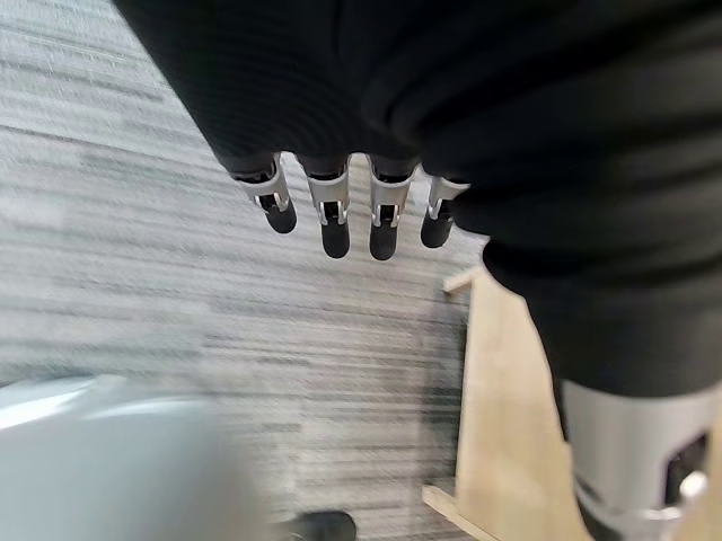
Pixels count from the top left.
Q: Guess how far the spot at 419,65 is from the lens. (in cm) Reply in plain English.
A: 5.1 cm.
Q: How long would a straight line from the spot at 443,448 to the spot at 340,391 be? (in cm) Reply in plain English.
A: About 19.8 cm apart.
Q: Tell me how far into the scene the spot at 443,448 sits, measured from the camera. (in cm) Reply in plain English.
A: Close to 57.2 cm.
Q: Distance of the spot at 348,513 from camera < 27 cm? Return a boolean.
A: false
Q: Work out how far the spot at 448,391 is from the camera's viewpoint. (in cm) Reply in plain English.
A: About 59.4 cm from the camera.
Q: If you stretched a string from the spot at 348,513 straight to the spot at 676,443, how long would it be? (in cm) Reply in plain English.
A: My estimate is 54.0 cm.
